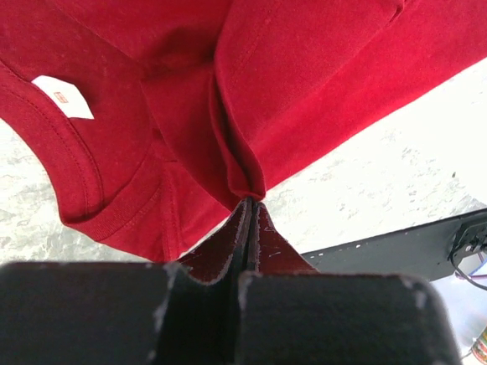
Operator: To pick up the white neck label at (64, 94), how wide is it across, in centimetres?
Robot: My estimate is 1.4 cm.
